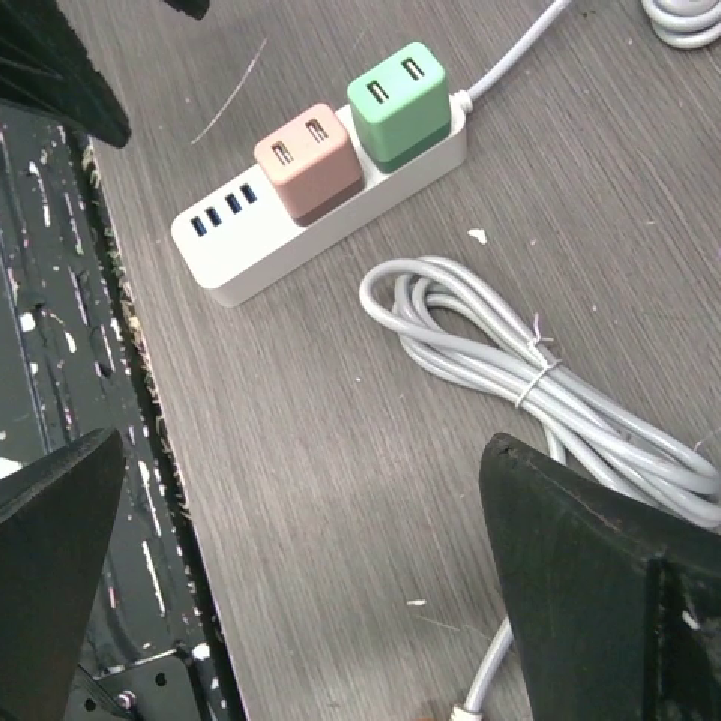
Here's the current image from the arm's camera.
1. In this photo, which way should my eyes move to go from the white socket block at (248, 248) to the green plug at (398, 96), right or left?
right
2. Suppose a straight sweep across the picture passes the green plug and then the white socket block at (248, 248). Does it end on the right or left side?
left
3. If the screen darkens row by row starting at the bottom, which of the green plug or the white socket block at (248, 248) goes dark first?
the white socket block
